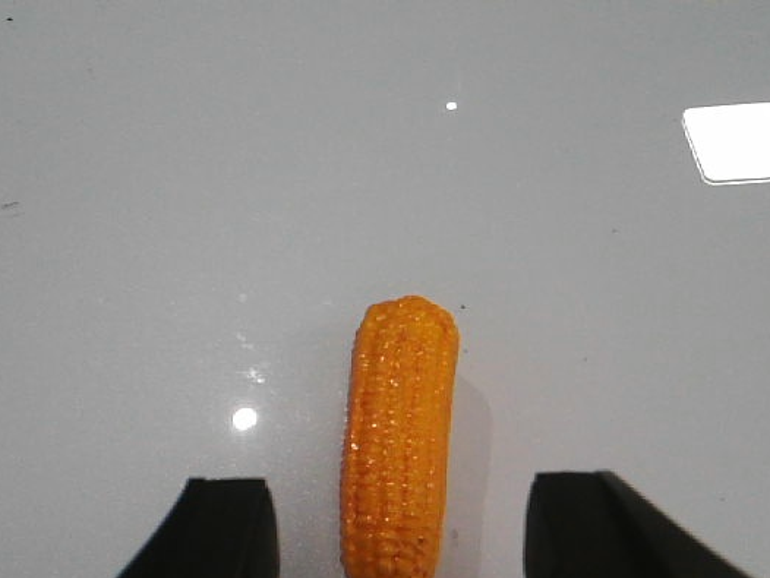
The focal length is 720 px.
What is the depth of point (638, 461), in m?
0.305
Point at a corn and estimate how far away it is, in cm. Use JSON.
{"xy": [393, 496], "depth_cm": 26.1}
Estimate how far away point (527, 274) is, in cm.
37.1
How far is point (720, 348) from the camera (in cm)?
33.5
